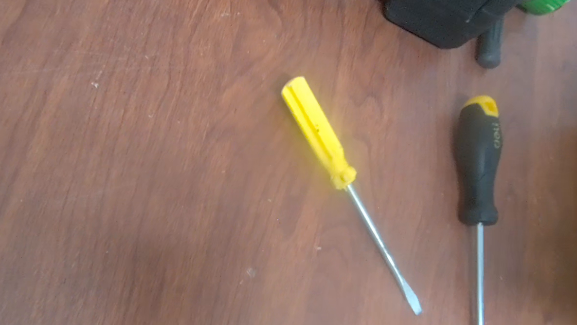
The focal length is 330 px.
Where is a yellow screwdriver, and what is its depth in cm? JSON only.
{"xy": [298, 96], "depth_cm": 19.8}
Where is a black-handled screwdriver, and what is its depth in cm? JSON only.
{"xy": [477, 138], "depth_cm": 22.9}
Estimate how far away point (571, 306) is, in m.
0.253
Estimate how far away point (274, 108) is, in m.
0.208
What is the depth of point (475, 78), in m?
0.263
